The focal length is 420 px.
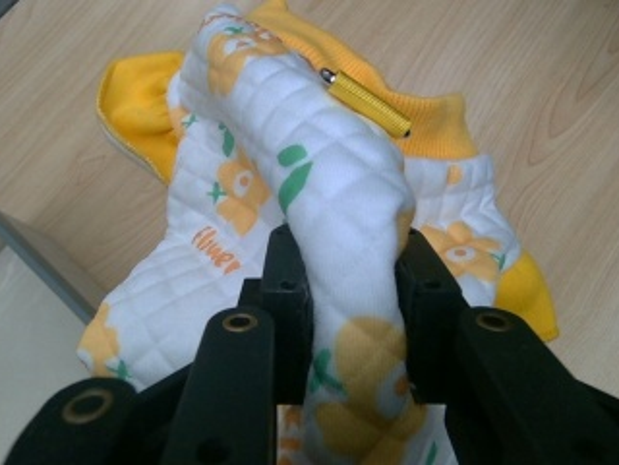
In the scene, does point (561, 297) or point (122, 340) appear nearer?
point (122, 340)

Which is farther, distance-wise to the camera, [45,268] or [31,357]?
[31,357]

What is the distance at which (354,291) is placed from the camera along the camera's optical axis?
0.269ft

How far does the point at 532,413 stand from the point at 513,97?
0.326 m

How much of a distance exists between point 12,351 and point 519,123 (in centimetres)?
41.4

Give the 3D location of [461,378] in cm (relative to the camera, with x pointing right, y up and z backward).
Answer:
(2.7, -2.6, -7.5)

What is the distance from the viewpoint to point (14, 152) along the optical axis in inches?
13.64

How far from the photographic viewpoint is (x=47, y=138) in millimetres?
347

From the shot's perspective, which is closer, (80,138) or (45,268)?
(45,268)

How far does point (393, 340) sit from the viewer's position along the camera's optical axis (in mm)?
81

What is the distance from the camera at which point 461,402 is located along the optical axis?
0.246 feet

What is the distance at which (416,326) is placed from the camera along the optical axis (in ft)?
0.261

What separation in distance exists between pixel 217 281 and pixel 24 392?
0.261 metres

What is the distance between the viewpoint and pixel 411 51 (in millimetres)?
341

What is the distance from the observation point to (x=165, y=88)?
17.9cm

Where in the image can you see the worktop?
(567, 117)

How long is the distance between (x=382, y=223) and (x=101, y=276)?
28.7 cm

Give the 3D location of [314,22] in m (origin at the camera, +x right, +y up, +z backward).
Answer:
(0.004, 0.179, -0.356)

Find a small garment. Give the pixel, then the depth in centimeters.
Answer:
(316, 223), 8.5 centimeters
